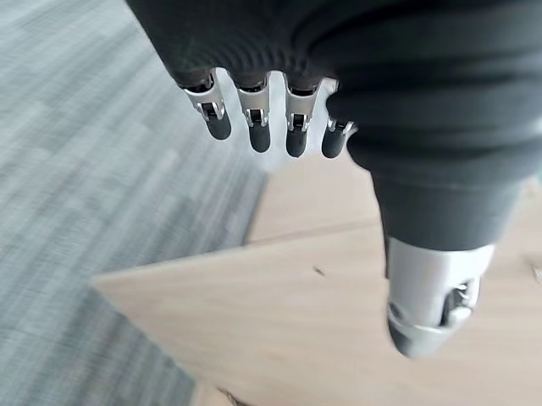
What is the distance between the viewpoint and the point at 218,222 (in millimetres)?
951

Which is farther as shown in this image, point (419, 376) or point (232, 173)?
point (232, 173)

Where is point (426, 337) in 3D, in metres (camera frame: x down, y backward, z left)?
(0.033, -0.073, -0.041)

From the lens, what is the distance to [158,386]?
0.68 meters

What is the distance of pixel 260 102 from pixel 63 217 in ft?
2.15

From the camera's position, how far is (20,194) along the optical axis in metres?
0.55

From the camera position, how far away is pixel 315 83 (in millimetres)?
130

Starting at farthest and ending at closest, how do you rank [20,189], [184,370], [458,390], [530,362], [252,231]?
[252,231] → [184,370] → [20,189] → [458,390] → [530,362]

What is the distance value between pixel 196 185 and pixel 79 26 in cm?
53.1

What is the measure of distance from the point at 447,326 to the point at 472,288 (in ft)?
0.04

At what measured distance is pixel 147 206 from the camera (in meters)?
0.76

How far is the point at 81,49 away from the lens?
2.360ft

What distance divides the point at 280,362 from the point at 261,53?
1.278 feet

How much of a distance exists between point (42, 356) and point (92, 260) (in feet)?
0.68

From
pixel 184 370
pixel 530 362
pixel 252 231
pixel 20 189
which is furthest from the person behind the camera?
pixel 252 231

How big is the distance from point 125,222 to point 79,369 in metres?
0.34

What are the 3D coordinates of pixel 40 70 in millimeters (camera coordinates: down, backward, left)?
(-355, -629, 569)

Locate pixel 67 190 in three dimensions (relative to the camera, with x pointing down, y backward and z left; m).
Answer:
(-0.064, -0.620, 0.491)

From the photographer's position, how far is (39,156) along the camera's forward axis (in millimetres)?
591

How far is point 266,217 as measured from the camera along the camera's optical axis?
41.19 inches

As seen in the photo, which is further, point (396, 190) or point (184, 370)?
point (184, 370)

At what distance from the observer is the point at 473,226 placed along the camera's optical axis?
53mm

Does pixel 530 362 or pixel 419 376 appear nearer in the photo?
pixel 530 362
